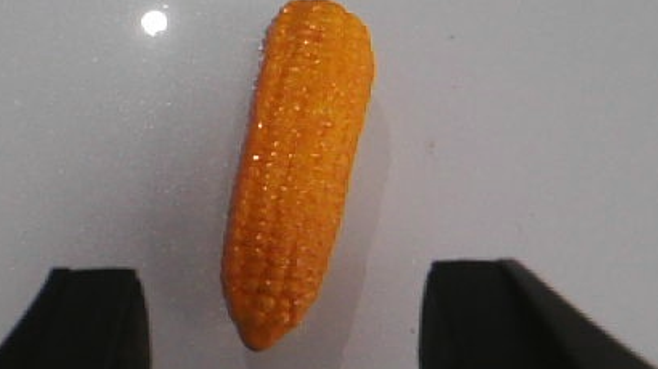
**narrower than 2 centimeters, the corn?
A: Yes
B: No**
B

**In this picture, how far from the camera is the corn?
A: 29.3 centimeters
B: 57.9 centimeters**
A

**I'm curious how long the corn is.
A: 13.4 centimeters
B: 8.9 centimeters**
A

